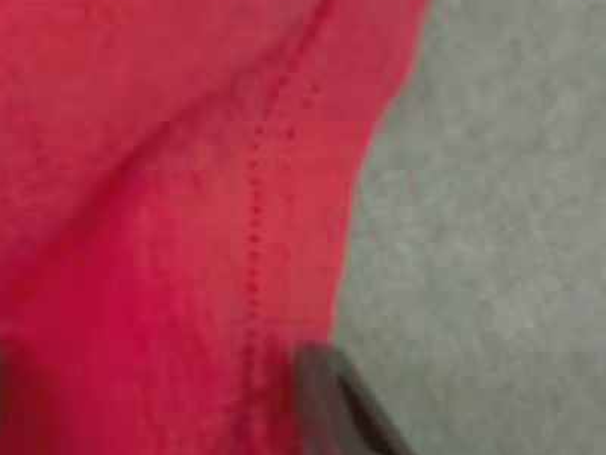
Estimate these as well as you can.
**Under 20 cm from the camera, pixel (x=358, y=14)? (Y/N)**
Y

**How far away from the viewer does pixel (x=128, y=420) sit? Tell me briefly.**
9.9 cm.

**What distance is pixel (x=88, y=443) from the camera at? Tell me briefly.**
Close to 9.8 cm.

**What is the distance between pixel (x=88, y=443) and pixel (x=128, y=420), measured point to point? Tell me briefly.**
roughly 0.7 cm

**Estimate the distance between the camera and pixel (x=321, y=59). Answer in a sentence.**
Pixel (x=321, y=59) sits about 11.3 cm away.

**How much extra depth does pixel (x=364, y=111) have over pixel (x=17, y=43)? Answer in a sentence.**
It's 2.3 cm farther away.

